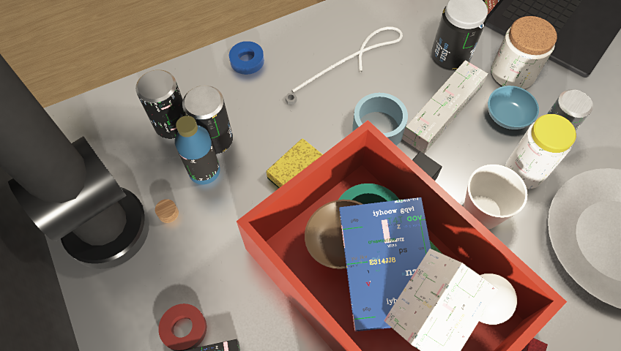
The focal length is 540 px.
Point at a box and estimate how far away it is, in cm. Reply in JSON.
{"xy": [440, 304], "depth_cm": 64.1}
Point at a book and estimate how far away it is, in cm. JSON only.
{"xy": [381, 255], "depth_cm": 75.6}
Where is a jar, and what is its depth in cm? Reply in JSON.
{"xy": [542, 149], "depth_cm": 81.5}
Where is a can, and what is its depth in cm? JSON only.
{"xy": [209, 115], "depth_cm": 84.9}
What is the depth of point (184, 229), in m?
0.89
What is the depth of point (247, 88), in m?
1.02
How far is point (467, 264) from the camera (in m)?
0.85
